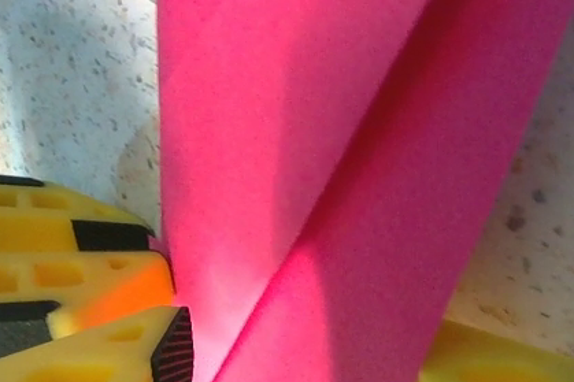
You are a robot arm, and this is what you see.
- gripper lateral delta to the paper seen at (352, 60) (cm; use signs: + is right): 1.2
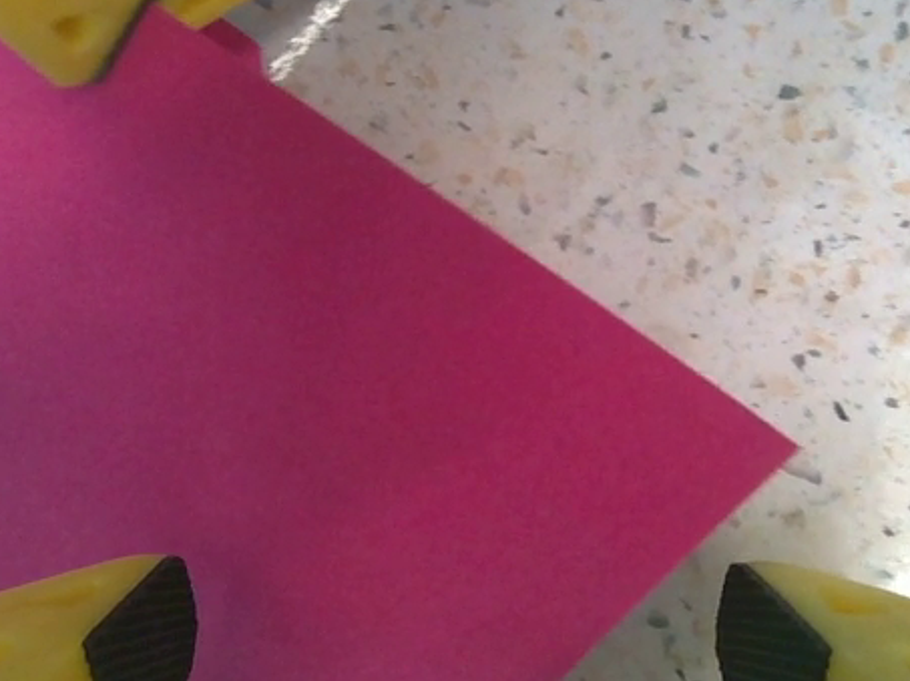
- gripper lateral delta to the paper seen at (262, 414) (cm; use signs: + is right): -2.6
